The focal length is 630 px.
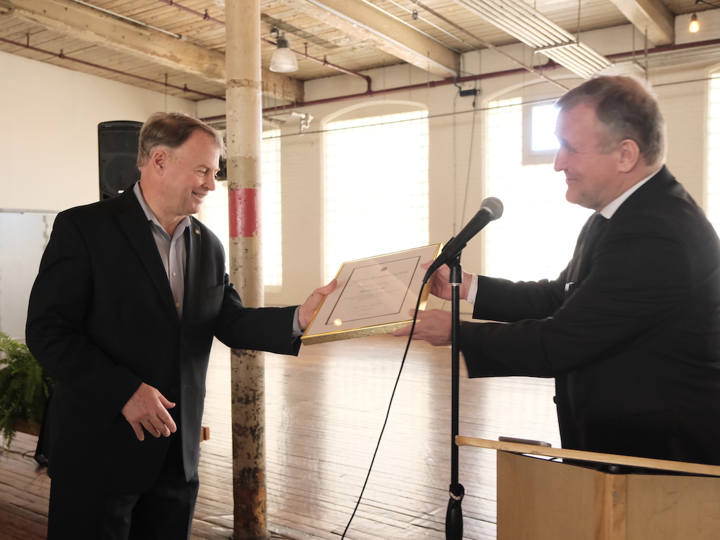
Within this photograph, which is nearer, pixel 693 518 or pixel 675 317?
pixel 693 518

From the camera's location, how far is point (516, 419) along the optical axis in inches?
214

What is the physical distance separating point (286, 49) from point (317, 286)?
5706 millimetres

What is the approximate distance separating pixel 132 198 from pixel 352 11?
6.72m

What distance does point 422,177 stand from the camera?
11.3m

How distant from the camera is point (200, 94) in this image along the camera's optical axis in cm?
1374

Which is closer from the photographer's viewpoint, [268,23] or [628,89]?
[628,89]

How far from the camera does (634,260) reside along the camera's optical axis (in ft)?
4.98

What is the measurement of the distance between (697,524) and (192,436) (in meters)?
1.38

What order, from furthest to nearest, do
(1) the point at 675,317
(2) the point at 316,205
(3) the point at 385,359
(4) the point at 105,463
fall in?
(2) the point at 316,205, (3) the point at 385,359, (4) the point at 105,463, (1) the point at 675,317

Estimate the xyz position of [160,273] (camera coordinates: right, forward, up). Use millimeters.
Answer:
(-590, 1876, -10)

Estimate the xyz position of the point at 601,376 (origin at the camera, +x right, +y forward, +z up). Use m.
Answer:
(0.61, 1.58, -0.27)

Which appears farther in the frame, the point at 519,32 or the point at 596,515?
the point at 519,32

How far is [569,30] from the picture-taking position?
31.1 feet

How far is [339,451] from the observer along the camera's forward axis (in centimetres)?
470

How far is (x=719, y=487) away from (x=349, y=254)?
11089 millimetres

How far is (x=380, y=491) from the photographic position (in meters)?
3.89

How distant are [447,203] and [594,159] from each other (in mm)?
9306

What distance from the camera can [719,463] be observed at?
148cm

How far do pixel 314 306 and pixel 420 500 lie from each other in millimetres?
2044

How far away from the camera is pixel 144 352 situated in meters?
1.84

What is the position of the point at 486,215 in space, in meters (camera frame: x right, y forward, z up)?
(0.33, 1.66, 0.14)

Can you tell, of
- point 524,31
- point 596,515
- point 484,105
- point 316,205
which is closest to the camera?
point 596,515
